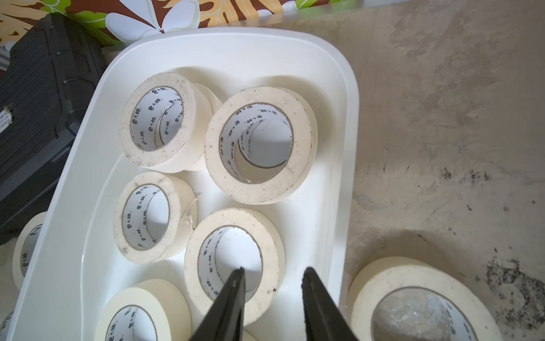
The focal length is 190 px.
- Estimate how much forward motion is left before the fingertips draw level with the cream-beige masking tape roll at (392, 274). A rough figure will do.
- 6 centimetres.
- Is it a move to the right to line the TCP up with the cream-beige masking tape roll at (392, 274)?
- Yes.
- 30 centimetres forward along the gripper axis — would that still leave it short of the art tape at (167, 112)?
- No.
